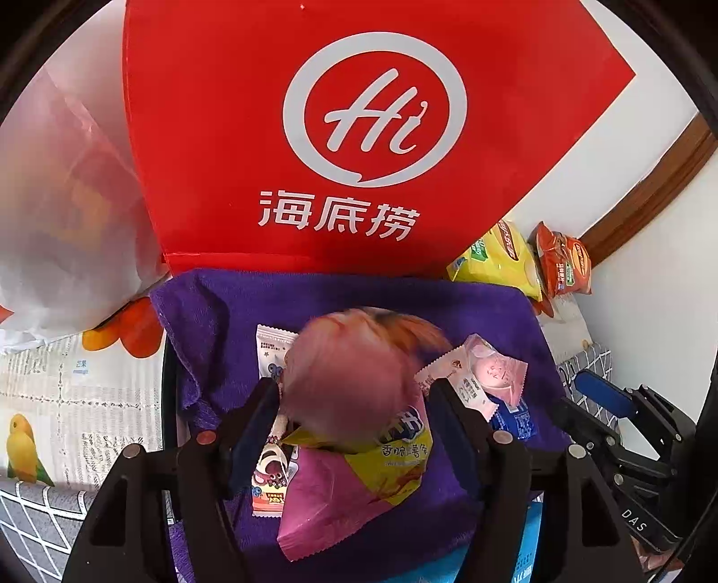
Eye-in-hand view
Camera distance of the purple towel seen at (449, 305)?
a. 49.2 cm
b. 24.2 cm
b. 24.2 cm
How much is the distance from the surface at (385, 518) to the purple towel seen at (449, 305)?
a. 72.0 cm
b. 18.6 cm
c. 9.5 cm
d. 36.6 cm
b. 18.6 cm
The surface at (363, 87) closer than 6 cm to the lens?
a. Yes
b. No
b. No
